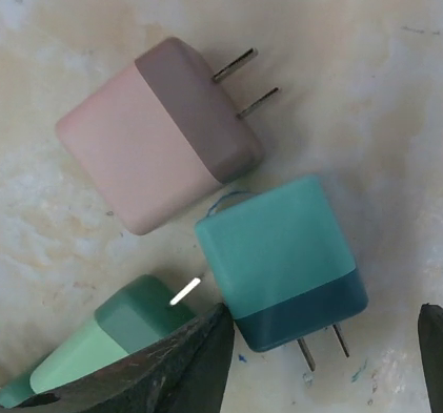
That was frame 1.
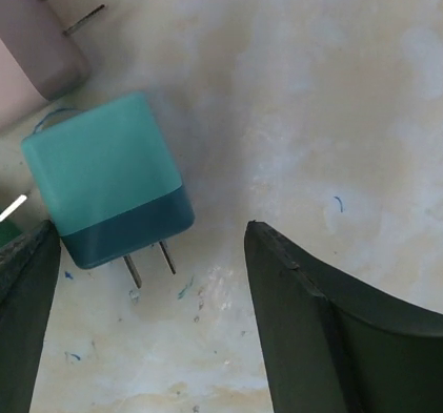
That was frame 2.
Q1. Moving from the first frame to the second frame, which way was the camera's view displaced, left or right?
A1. right

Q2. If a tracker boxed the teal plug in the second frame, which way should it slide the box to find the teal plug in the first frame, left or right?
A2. right

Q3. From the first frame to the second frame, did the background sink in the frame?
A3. no

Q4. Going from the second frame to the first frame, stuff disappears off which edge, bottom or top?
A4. bottom

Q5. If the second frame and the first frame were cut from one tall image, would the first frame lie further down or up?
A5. up

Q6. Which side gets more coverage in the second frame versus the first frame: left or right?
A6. right

